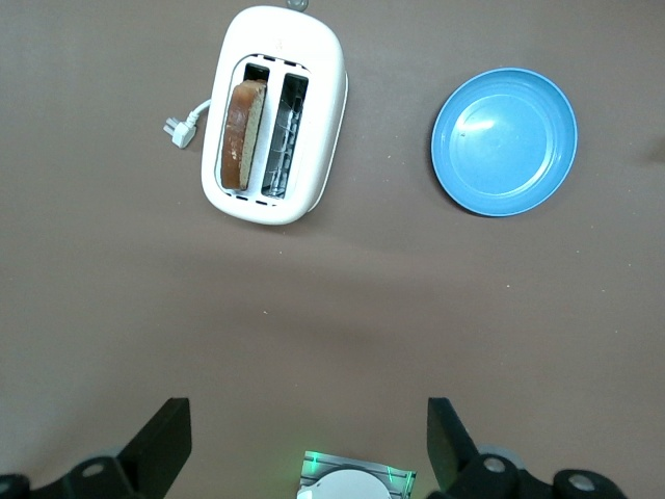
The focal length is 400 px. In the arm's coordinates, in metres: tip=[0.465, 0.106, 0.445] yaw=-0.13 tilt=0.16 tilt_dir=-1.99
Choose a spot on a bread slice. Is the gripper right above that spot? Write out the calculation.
Bread slice: at (245, 106)
Spot straight below the gripper: (342, 223)
Offset right in the image ≈ -0.078 m
Offset up in the image ≈ 0.144 m
Image right, in the arm's axes = (cos(yaw), sin(yaw)) = (cos(-0.13), sin(-0.13)) = (0.992, -0.130)
Image up, in the arm's axes = (-sin(yaw), cos(yaw)) = (0.130, 0.992)
Move = offset right × image right + offset up × image up = -0.078 × (0.992, -0.130) + 0.144 × (0.130, 0.992) = (-0.059, 0.153) m
Goal = tip + move = (0.465, 0.106) + (-0.059, 0.153) = (0.406, 0.259) m
Length of the move = √((-0.059)² + 0.153²) = 0.164 m
Lined up (within 0.02 m)? 0.164 ≥ 0.02, so no
